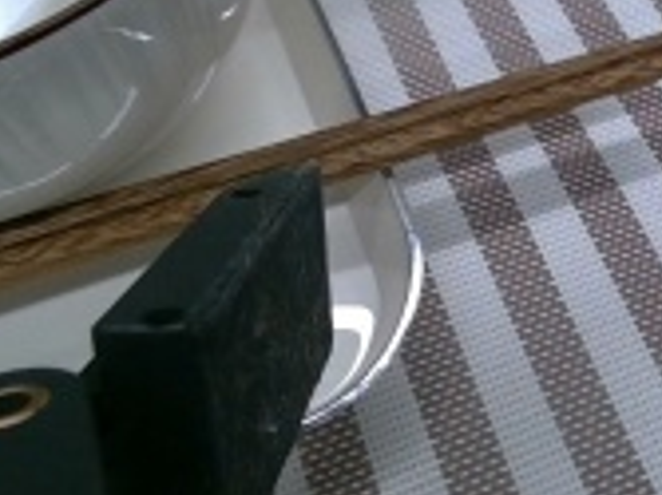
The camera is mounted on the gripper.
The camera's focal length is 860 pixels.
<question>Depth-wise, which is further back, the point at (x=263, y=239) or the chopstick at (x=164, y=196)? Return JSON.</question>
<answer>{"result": "chopstick at (x=164, y=196)"}</answer>
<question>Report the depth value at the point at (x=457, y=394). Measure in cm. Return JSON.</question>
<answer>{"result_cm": 16.3}</answer>
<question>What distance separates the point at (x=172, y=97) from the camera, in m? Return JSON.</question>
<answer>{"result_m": 0.152}</answer>
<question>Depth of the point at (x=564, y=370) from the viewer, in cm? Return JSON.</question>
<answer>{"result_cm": 16.1}</answer>
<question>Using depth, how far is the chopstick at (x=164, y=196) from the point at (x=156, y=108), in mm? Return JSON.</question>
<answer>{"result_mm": 19}</answer>
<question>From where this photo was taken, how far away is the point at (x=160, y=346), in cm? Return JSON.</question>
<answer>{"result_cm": 7.1}</answer>
